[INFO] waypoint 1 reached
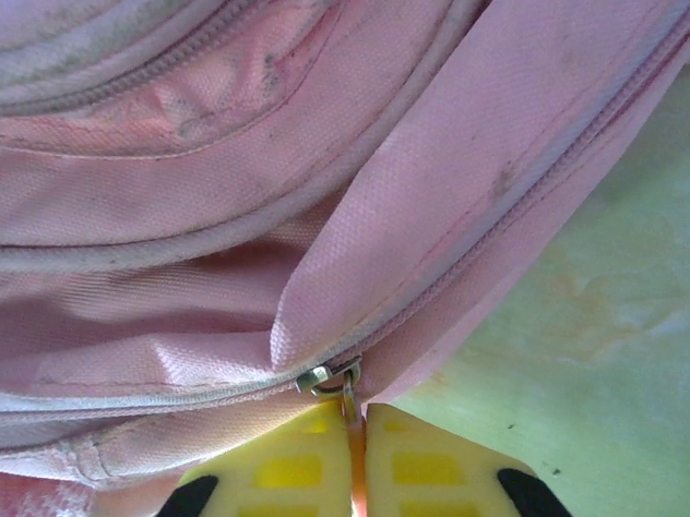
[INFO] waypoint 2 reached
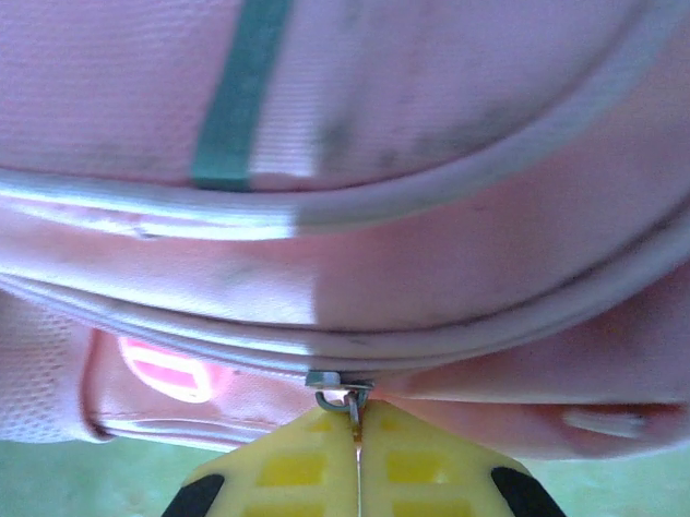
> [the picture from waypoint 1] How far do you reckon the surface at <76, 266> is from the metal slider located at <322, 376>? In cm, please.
6.4
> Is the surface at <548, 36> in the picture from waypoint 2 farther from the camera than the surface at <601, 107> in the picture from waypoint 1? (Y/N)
N
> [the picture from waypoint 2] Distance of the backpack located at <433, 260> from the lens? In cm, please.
7.3
